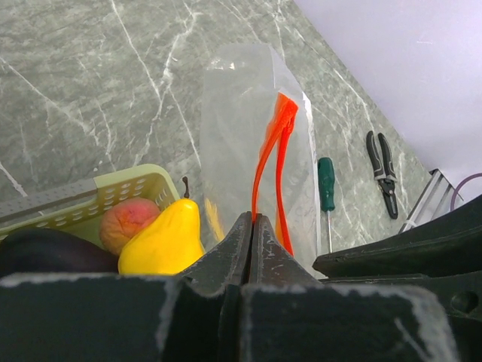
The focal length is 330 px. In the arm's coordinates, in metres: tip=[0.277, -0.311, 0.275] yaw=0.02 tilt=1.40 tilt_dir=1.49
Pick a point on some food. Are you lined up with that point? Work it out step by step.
Food: at (131, 215)
Spot straight below the gripper: (148, 295)
Gap right in the picture ~ -0.040 m
Gap up in the picture ~ 0.060 m
Picture right, in the arm's axes = (cos(yaw), sin(yaw)) = (cos(0.02), sin(0.02)) = (1.000, 0.020)
Picture up, in the arm's axes = (-sin(yaw), cos(yaw)) = (-0.020, 1.000)
Move = gap right * picture right + gap up * picture up = -0.040 * (1.000, 0.020) + 0.060 * (-0.020, 1.000) = (-0.041, 0.059) m
Target = tip + move = (0.277, -0.311) + (-0.041, 0.059) = (0.236, -0.252) m
Distance to move = sqrt((-0.041)**2 + 0.059**2) = 0.072 m
Lined up (within 0.02 m)? 0.072 >= 0.02, so no
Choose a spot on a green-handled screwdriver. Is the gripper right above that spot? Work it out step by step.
Green-handled screwdriver: at (324, 164)
Spot straight below the gripper: (148, 295)
Gap right in the picture ~ 0.228 m
Gap up in the picture ~ 0.214 m
Picture right, in the arm's axes = (cos(yaw), sin(yaw)) = (cos(0.02), sin(0.02)) = (1.000, 0.020)
Picture up, in the arm's axes = (-sin(yaw), cos(yaw)) = (-0.020, 1.000)
Move = gap right * picture right + gap up * picture up = 0.228 * (1.000, 0.020) + 0.214 * (-0.020, 1.000) = (0.224, 0.219) m
Target = tip + move = (0.277, -0.311) + (0.224, 0.219) = (0.501, -0.092) m
Distance to move = sqrt(0.224**2 + 0.219**2) = 0.313 m
Lined up (within 0.02 m)? 0.313 >= 0.02, so no
